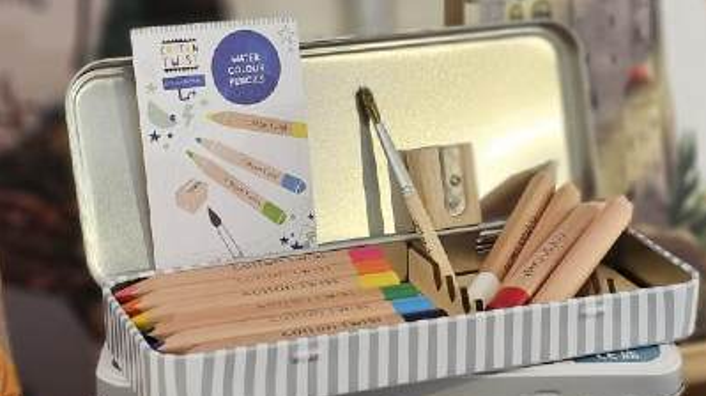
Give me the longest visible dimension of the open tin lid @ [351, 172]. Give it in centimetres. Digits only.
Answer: 17.6
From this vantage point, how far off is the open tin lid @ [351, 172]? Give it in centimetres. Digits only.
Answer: 74.3
